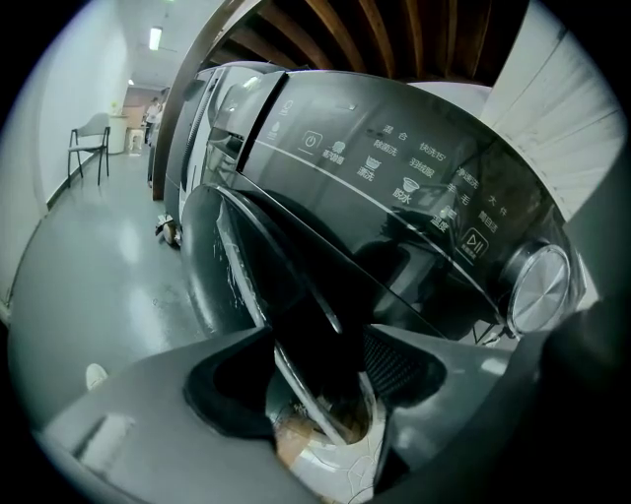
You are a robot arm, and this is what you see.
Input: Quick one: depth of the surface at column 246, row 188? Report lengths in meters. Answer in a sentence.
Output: The depth of the surface at column 246, row 188 is 0.151 meters.
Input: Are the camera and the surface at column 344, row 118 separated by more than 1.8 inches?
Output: yes
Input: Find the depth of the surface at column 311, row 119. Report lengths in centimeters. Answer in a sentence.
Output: The camera sees the surface at column 311, row 119 at a depth of 9.7 centimeters.
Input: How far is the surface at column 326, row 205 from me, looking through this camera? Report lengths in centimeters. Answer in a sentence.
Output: Measured from the camera, the surface at column 326, row 205 is 10.6 centimeters away.
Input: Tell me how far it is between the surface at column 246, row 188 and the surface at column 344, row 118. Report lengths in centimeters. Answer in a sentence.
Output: The direct distance between the surface at column 246, row 188 and the surface at column 344, row 118 works out to 12.1 centimeters.
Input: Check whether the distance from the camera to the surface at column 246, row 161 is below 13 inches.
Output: yes
